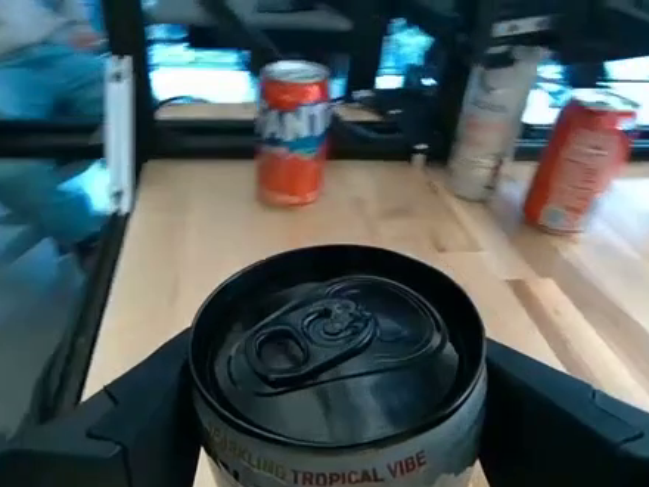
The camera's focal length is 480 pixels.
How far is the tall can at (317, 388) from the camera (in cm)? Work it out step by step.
Physical size ≈ 5.0 cm
Edges: (192, 388), (487, 388)
Size in the image = 487 − 192 = 295 px
Depth = focal length × physical size ÷ size in the image = 480 × 5.0 ÷ 295 = 8.1 cm
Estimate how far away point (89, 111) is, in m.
1.241
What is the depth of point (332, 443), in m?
0.073
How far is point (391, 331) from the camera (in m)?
0.091
